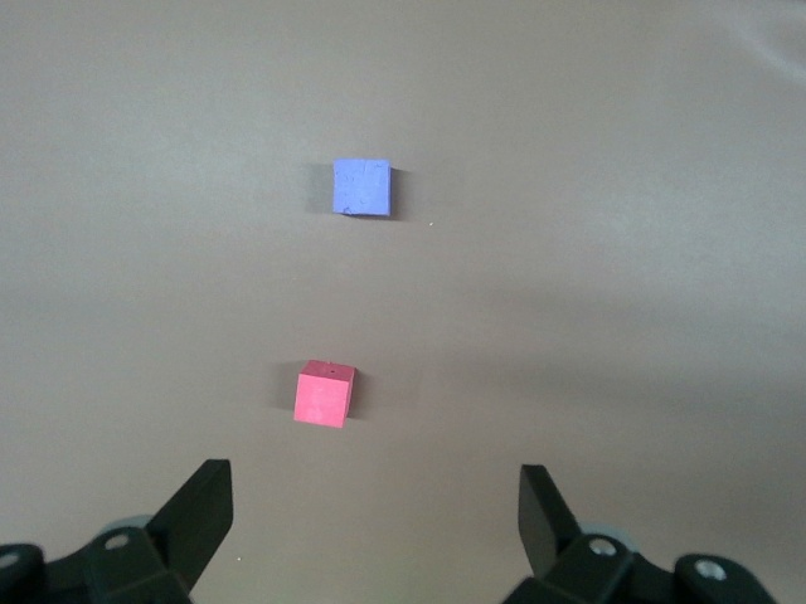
Q: Question for the scene: gripper goes 0.3 m ahead in its facing direction — is the block at [325, 383] still beyond it? Write 1 for yes and 0 for no.
A: 1
Q: What direction, left or right, puts the gripper in line with the block at [325, 383]?
A: Left.
